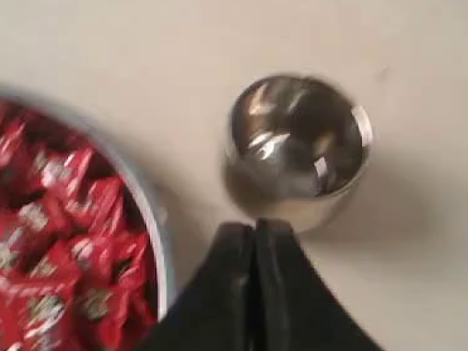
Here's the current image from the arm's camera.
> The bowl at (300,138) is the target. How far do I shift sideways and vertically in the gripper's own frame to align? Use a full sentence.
The in-plane displacement from the gripper axis to the bowl at (300,138) amounts to 2.7 centimetres to the right and 6.7 centimetres down.
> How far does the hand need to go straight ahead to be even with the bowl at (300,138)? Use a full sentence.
Depth-wise, along the approach, the bowl at (300,138) lies in front of the fingers by 21.0 centimetres.
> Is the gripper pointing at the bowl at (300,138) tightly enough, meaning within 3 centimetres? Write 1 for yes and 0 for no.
0
